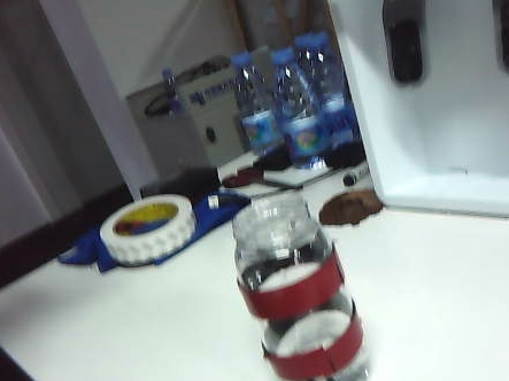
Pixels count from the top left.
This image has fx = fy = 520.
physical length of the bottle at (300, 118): 170 millimeters
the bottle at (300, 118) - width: 63 millimeters
